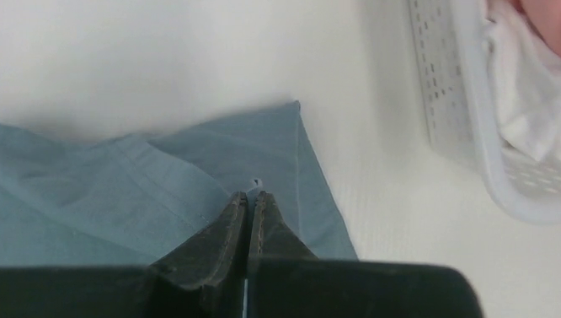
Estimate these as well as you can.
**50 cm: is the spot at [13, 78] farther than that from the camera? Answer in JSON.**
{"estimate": false}

